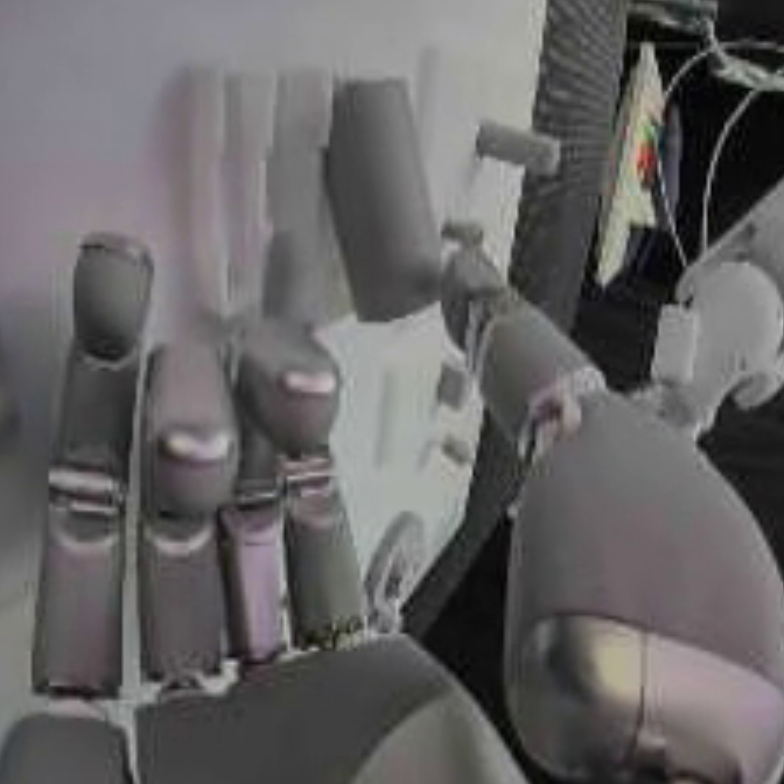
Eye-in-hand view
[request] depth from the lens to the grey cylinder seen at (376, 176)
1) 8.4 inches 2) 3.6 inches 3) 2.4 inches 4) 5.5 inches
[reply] 4
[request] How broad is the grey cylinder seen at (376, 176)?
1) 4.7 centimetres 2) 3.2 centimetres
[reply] 2
